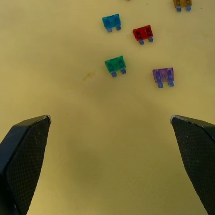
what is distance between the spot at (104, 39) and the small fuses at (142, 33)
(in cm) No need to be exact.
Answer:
Close to 4 cm.
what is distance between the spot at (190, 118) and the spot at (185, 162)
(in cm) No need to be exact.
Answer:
Close to 2 cm.
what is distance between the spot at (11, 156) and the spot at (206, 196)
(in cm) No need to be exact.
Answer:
Close to 8 cm.
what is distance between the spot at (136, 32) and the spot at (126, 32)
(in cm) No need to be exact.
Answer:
Close to 1 cm.
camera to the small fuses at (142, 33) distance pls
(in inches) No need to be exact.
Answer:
Somewhere near 7 in.
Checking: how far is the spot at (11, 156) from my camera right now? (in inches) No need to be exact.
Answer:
Estimated at 2 in.
